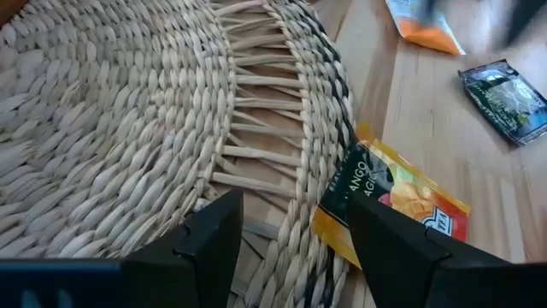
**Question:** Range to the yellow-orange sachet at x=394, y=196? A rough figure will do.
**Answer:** 0.13 meters

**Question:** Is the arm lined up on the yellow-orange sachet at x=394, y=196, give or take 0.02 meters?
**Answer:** no

